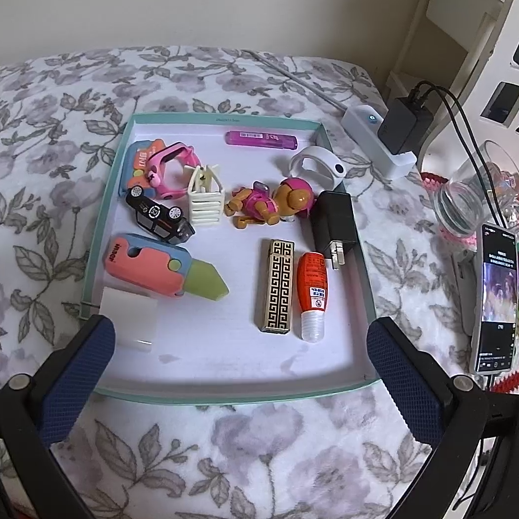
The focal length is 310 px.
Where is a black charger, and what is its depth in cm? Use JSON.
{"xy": [334, 226], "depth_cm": 25.3}
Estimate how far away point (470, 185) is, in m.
0.34
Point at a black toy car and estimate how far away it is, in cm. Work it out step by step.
Pixel: (161, 216)
Opposite edges: (150, 233), (164, 205)
Apparent size = √((164 − 150)² + (233 − 205)²) = 31 px
True size ≈ 2.7 cm
Distance = focal length × true size ÷ apparent size = 310 × 2.7 ÷ 31 = 27.0 cm
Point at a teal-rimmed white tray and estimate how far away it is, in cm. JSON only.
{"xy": [233, 391], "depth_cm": 20.9}
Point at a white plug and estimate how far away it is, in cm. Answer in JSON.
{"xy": [129, 317], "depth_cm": 20.1}
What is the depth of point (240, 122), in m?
0.34
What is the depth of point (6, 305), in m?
0.22
